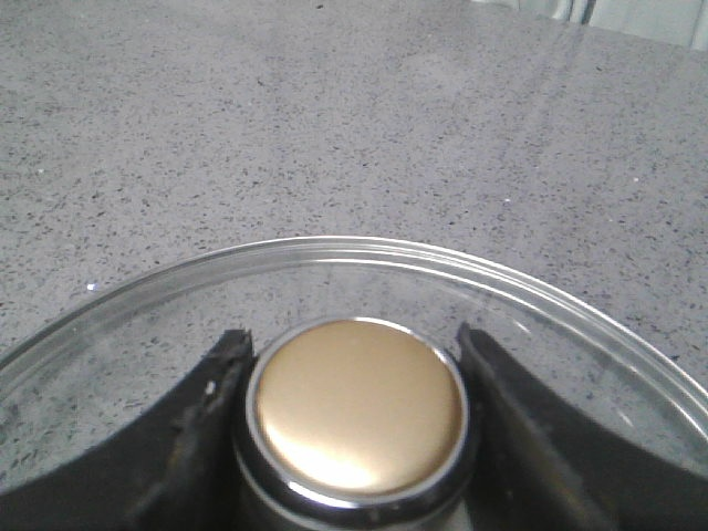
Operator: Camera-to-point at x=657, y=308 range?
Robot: Around 23.0 cm.
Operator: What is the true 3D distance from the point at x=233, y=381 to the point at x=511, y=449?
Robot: About 4.7 cm apart.
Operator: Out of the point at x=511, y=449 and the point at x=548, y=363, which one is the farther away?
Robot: I think the point at x=548, y=363.
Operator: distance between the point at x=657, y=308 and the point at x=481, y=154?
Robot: Roughly 12.4 cm.
